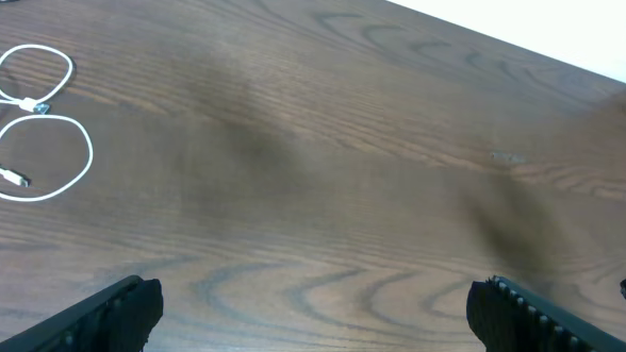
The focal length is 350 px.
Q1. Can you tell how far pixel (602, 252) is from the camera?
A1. That's 25.0 inches.

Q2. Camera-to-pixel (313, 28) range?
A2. Pixel (313, 28) sits about 23.3 inches away.

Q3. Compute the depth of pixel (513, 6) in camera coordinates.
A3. 27.1 inches or so.

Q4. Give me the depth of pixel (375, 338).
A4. Depth: 17.4 inches.

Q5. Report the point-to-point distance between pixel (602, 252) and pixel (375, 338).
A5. I'd say 19.9 inches.

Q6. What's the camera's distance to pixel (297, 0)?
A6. Pixel (297, 0) sits about 23.8 inches away.

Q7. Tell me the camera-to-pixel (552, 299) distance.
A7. About 21.9 inches from the camera.

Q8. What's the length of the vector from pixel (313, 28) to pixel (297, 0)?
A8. Estimated: 2.4 inches.

